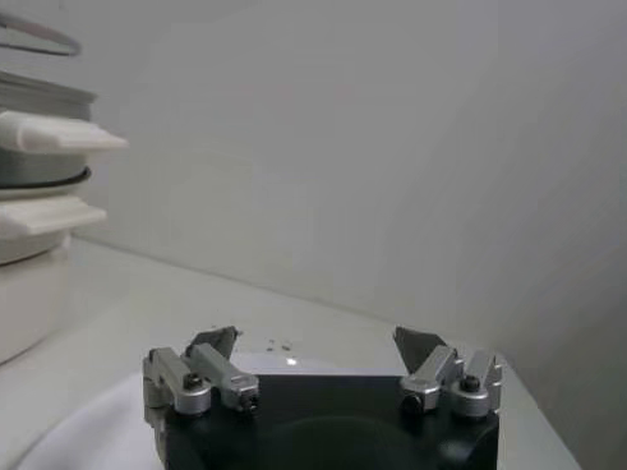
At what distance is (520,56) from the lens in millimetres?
513

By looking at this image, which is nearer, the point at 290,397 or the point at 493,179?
the point at 290,397

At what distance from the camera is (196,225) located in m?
0.610

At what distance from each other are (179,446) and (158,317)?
0.357 m

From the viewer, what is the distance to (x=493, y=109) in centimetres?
52.8

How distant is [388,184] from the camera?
0.563m

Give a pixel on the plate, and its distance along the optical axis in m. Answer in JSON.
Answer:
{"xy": [88, 428], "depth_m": 0.261}

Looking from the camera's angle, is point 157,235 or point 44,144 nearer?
point 44,144

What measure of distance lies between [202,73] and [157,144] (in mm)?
118

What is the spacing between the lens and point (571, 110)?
0.517 m

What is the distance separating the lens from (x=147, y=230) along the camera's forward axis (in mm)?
621

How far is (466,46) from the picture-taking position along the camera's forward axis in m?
0.519

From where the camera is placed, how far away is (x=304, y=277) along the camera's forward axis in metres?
0.603

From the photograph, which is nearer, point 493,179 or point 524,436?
point 524,436

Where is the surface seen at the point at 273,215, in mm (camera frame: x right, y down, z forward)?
(-56, -28, 592)

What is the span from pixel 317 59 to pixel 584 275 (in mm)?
440

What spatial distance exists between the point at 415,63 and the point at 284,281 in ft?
1.099

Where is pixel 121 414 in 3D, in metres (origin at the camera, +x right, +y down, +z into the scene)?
(-0.132, 0.123, 0.283)
